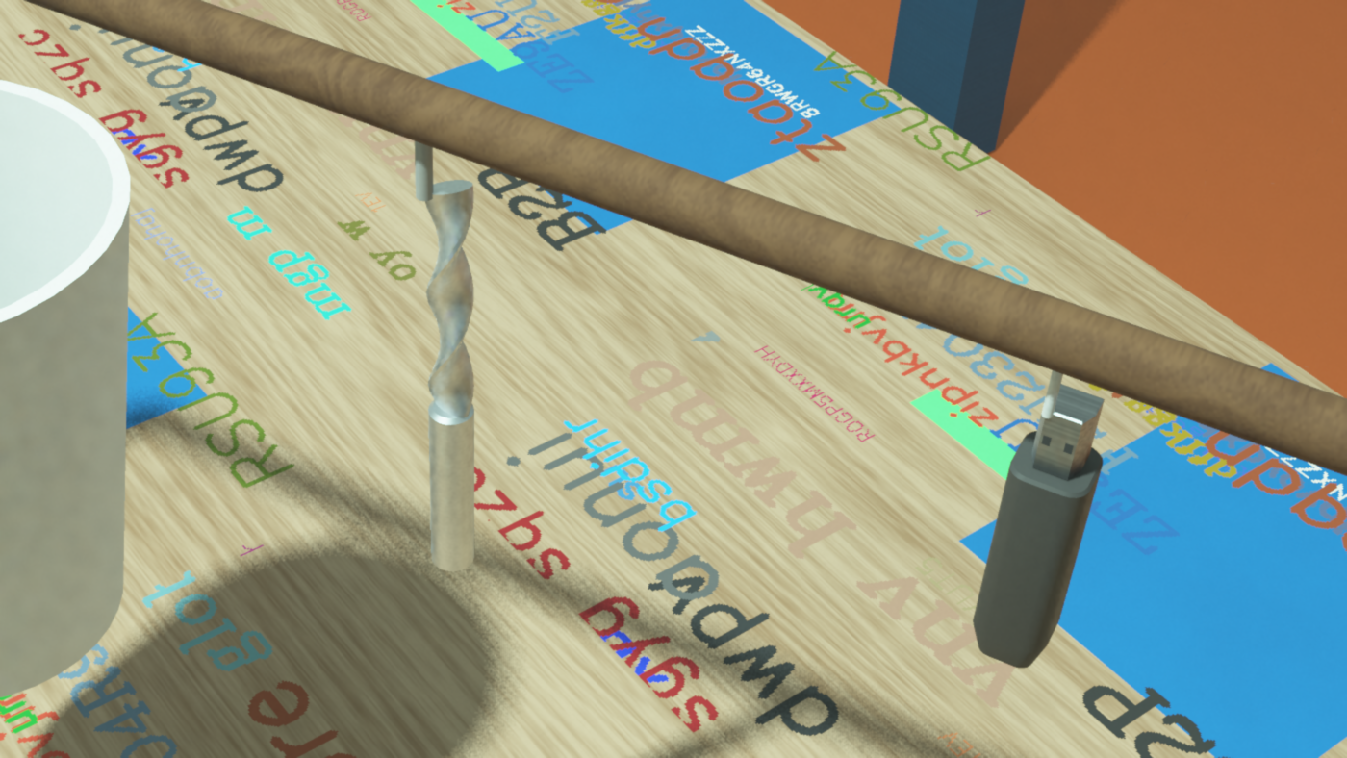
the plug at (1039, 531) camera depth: 0.314 meters
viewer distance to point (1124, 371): 0.287 meters
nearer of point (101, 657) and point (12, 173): Point (12, 173)
